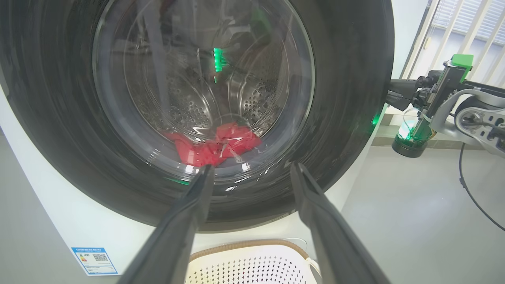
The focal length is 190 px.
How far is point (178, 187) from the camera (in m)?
0.329
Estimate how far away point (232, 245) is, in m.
0.426
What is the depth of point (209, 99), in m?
0.357
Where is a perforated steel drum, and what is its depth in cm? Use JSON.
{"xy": [189, 111], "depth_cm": 36.6}
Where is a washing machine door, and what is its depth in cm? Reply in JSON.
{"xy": [51, 118], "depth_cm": 22.7}
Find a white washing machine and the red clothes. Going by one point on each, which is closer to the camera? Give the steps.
White washing machine: pixel (58, 221), depth ≈ 33.9 cm
Red clothes: pixel (214, 148), depth ≈ 38.6 cm
Comparison: 33.9 < 38.6
Answer: white washing machine
